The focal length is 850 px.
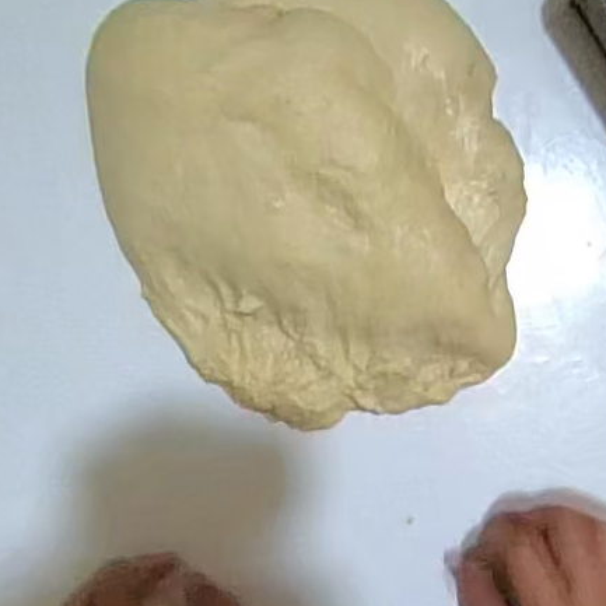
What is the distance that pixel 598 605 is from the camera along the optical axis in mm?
415

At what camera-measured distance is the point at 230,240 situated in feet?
1.481

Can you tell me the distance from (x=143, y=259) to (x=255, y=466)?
0.144m

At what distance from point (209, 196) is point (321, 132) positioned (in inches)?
2.63

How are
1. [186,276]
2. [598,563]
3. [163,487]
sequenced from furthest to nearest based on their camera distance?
[163,487], [186,276], [598,563]

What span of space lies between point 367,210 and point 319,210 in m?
0.024

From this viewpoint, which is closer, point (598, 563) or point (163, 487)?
point (598, 563)

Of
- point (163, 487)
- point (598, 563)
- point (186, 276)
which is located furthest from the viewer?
point (163, 487)

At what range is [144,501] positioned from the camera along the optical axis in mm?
524

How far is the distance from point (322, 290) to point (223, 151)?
0.087 m

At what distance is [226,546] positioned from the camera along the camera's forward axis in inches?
20.31

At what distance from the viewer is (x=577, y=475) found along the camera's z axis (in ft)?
1.584

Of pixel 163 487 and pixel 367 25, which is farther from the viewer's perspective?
pixel 163 487

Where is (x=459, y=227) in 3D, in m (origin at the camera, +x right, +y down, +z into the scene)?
(0.082, -0.039, 0.443)

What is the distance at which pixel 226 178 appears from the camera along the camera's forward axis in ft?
1.445

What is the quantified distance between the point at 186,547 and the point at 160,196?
0.217 m

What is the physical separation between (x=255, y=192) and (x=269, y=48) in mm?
73

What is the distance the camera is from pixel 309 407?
467 millimetres

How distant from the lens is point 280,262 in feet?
1.470

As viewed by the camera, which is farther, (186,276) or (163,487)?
(163,487)

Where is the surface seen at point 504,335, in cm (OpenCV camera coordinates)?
(11.0, 1.8, 46.0)

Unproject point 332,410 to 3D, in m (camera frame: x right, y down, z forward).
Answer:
(0.016, 0.060, 0.470)

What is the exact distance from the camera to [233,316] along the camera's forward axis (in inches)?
18.48
